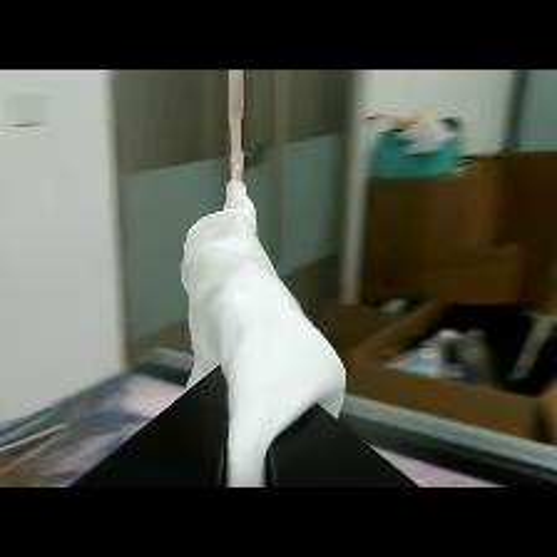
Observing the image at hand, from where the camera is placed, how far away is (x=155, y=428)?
155mm
